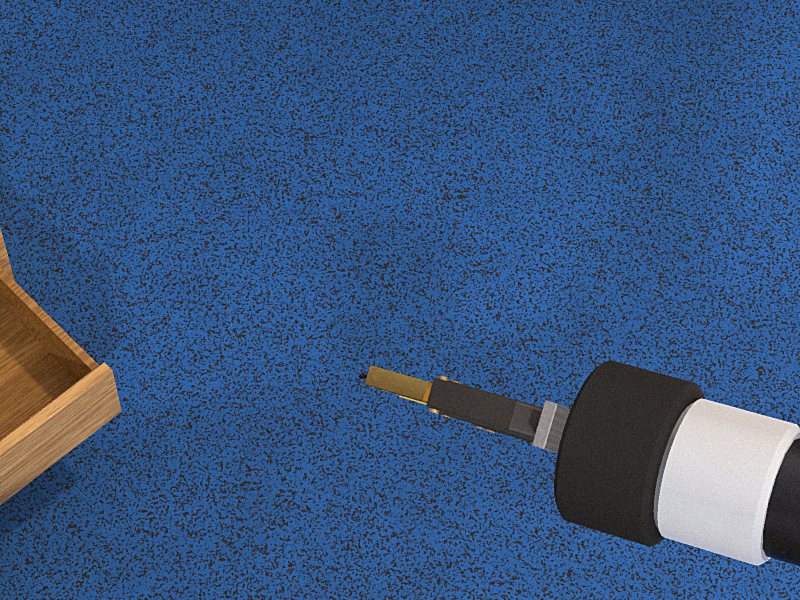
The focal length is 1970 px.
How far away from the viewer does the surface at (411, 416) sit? 6.5 ft
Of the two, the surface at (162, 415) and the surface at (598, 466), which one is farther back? The surface at (162, 415)
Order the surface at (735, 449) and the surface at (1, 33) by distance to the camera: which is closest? The surface at (735, 449)
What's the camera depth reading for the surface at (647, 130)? 7.2 ft
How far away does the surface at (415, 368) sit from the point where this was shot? 6.6 ft
